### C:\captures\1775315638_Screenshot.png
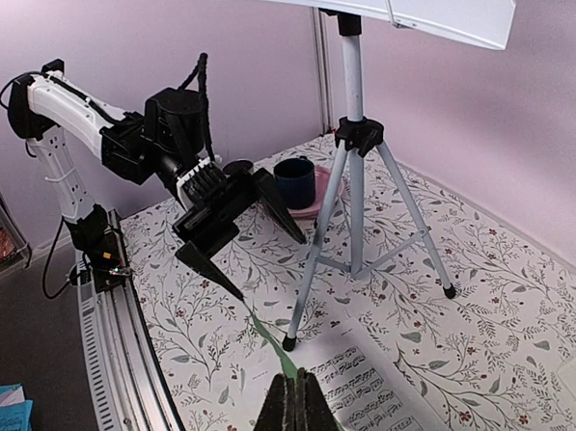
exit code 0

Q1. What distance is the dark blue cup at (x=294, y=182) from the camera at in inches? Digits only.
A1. 26.8

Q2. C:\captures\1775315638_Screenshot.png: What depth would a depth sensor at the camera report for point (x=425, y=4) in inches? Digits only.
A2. 7.0

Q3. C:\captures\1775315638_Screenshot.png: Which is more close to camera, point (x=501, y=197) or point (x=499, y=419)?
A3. point (x=499, y=419)

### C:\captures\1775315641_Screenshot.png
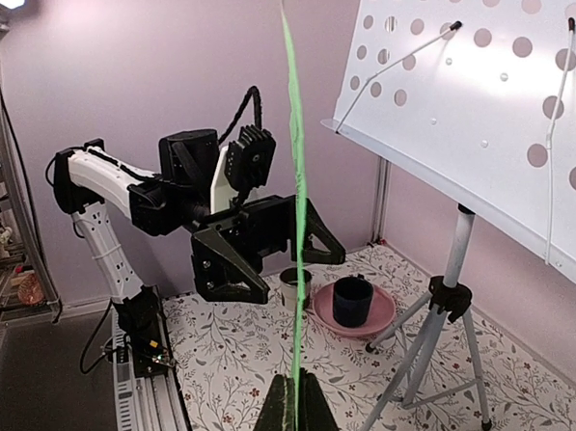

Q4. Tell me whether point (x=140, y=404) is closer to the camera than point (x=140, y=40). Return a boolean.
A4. true

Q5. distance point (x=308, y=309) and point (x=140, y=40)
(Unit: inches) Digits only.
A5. 28.9

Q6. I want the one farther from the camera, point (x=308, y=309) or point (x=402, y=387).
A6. point (x=308, y=309)

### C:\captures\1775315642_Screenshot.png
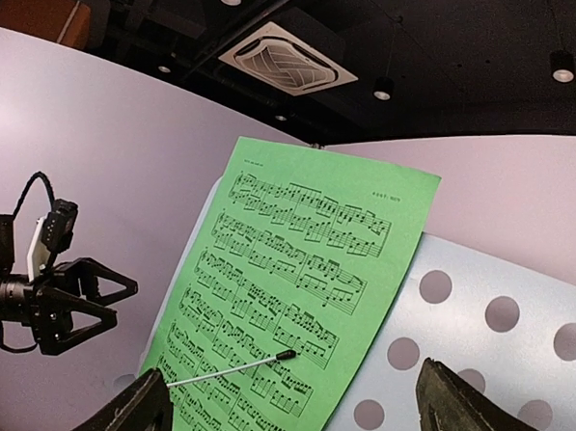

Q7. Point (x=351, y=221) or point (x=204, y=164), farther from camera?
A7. point (x=204, y=164)

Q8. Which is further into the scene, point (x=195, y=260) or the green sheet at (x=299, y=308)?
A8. point (x=195, y=260)

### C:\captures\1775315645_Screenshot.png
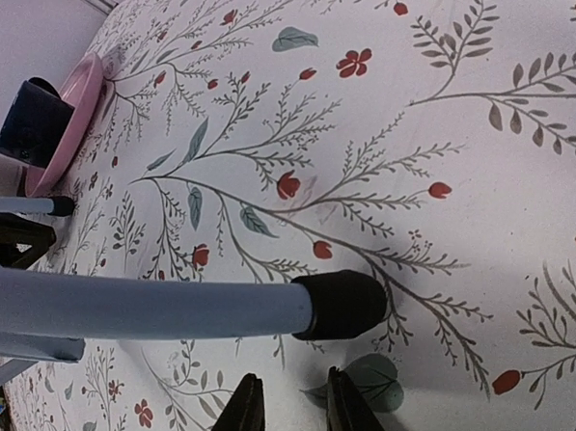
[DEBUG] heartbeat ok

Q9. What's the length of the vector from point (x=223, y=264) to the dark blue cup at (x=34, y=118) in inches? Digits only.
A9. 11.9

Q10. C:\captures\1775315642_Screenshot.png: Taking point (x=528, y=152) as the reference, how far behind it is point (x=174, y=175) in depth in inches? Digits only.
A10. 10.2

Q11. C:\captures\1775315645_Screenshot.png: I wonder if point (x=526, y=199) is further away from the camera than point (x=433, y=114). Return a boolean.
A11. false

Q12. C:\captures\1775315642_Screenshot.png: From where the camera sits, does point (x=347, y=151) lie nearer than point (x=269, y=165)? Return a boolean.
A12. false

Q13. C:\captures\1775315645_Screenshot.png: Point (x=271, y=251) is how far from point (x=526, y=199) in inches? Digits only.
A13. 3.6

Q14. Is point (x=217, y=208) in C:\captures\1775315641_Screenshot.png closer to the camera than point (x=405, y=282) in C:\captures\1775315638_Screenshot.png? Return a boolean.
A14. true

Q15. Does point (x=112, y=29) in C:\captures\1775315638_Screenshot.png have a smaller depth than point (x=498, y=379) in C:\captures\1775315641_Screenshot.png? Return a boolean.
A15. false

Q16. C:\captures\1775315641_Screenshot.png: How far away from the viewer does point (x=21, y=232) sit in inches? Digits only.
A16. 24.2

